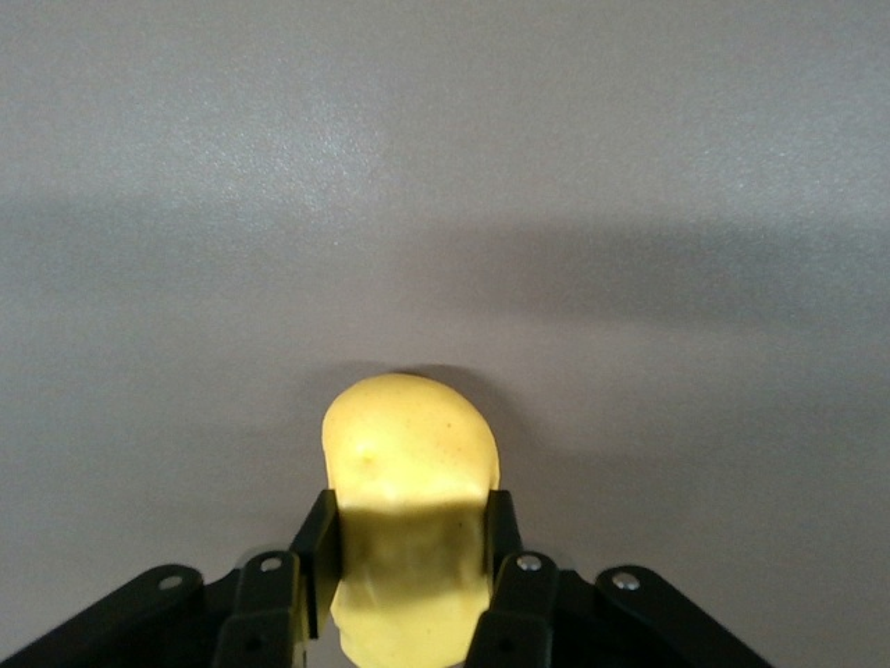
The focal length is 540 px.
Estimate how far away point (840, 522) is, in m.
0.17
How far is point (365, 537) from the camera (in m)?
0.14
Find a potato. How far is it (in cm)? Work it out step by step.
Location: (409, 446)
Edge pixels: (341, 521), (483, 521)
Apparent size = 483 - 341 = 142 px
Actual size ≈ 3.8 cm
Distance from the camera = focal length · actual size / apparent size = 540 · 3.8 / 142 = 14.5 cm
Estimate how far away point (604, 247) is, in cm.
16.1
